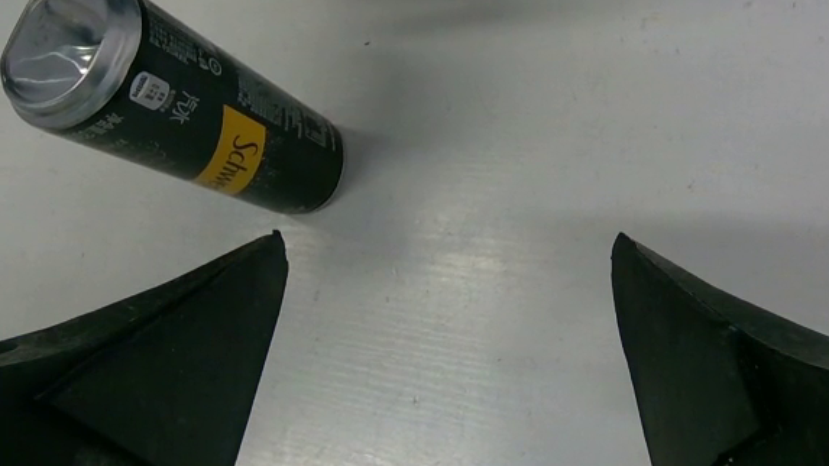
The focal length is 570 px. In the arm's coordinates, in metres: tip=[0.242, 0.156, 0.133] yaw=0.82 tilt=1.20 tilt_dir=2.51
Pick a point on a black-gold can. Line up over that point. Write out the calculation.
Black-gold can: pixel (104, 73)
Where the gripper would land: (531, 301)
Gap right in the image ~ -0.106 m
Gap up in the image ~ 0.057 m
Image right, in the arm's axes = (cos(yaw), sin(yaw)) = (cos(0.82), sin(0.82)) = (0.682, 0.731)
Image up, in the arm's axes = (-sin(yaw), cos(yaw)) = (-0.731, 0.682)
Move = gap right * image right + gap up * image up = -0.106 * (0.682, 0.731) + 0.057 * (-0.731, 0.682) = (-0.114, -0.039) m
New position = tip + move = (0.242, 0.156) + (-0.114, -0.039) = (0.128, 0.117) m
Distance to move = sqrt((-0.114)**2 + (-0.039)**2) = 0.120 m
Lined up to begin with (within 0.02 m)? 0.120 >= 0.02, so no
